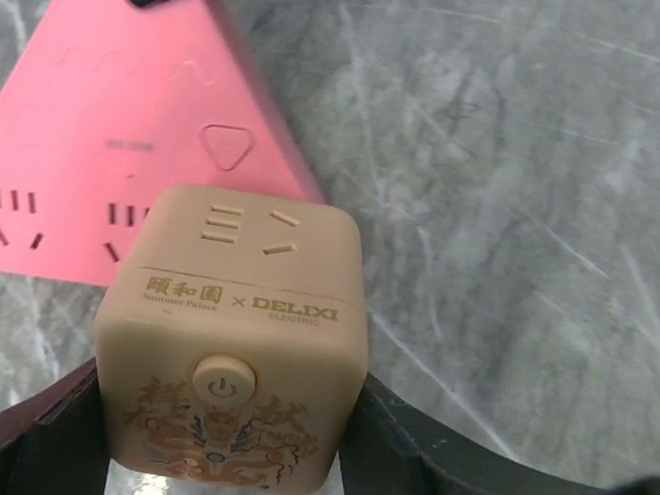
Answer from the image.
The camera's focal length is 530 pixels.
Q: With the camera turned upside down around its lens axis, which side of the beige cube adapter would the pink triangular socket block at pixel (x=125, y=102) be on, left or right?
A: right
Q: After swapping the positions of the beige cube adapter and the pink triangular socket block at pixel (x=125, y=102) in an editor, which side of the pink triangular socket block at pixel (x=125, y=102) is the beige cube adapter on, right or left?
A: left
Q: Suppose a depth sensor read the pink triangular socket block at pixel (x=125, y=102) as exactly as far away as the beige cube adapter, and the reading for the beige cube adapter was accurate. Was the reading for the pink triangular socket block at pixel (x=125, y=102) too low or too high?
A: too low
Q: To touch the beige cube adapter, would the camera have to travel farther than the pink triangular socket block at pixel (x=125, y=102) is from it?
A: no
Q: If a scanner read this picture from top to bottom, which of the beige cube adapter or the pink triangular socket block at pixel (x=125, y=102) would get scanned last?
A: the beige cube adapter
